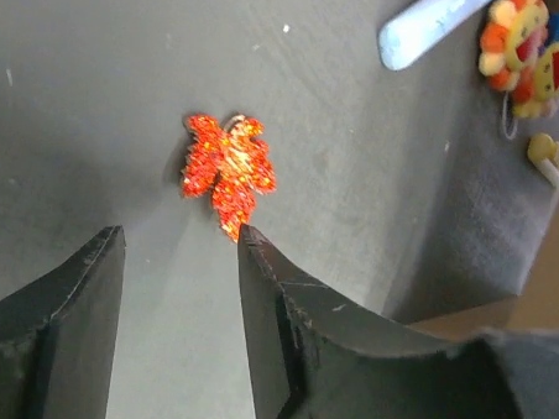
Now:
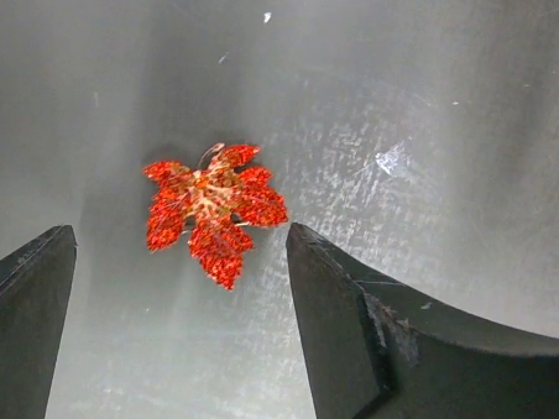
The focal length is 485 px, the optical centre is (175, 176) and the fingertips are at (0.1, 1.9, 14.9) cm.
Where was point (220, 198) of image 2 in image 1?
[239, 161]
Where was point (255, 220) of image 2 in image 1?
[258, 184]
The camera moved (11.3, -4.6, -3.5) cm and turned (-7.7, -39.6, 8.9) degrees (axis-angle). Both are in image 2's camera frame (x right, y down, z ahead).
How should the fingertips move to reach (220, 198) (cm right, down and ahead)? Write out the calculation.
Same point in image 1: (239, 161)
Lens distortion: small
Without the rotation = (239, 161) rotated by (7.7, 39.6, -8.9) degrees = (690, 20)
Disparity in x = 690 - 220 = 470 px
Pixels from centre = 690 - 175 = 515 px
Depth = (focal length * move right - pixels from centre * move ahead) / disparity = (485 * 11.3 - 515 * (-3.5)) / 470 = (5480.5 - (-1802.5)) / 470 = 7283 / 470 = 15.5 cm
Right of the camera = (x - centre x) * depth / focal length = (220 - 175) * 15.5 / 485 = 1.4 cm
Down from the camera = (y - centre y) * depth / focal length = (198 - 176) * 15.5 / 485 = 0.7 cm
From the fingertips = (right, down, depth) - fingertips = (1.4, 0.7, 15.5) - (0.1, 1.9, 14.9) = (1.3, -1.2, 0.6) cm
Between the fingers? maybe
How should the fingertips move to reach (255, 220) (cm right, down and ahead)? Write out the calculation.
Same point in image 1: (258, 184)
Lens distortion: small
Without the rotation = (258, 184) rotated by (7.7, 39.6, -8.9) degrees = (736, 46)
Disparity in x = 736 - 255 = 481 px
Pixels from centre = 736 - 175 = 561 px
Depth = (focal length * move right - pixels from centre * move ahead) / disparity = (485 * 11.3 - 561 * (-3.5)) / 481 = (5480.5 - (-1963.5)) / 481 = 7444 / 481 = 15.5 cm
Right of the camera = (x - centre x) * depth / focal length = (255 - 175) * 15.5 / 485 = 2.6 cm
Down from the camera = (y - centre y) * depth / focal length = (220 - 176) * 15.5 / 485 = 1.4 cm
From the fingertips = (right, down, depth) - fingertips = (2.6, 1.4, 15.5) - (0.1, 1.9, 14.9) = (2.5, -0.5, 0.6) cm
Between the fingers? maybe
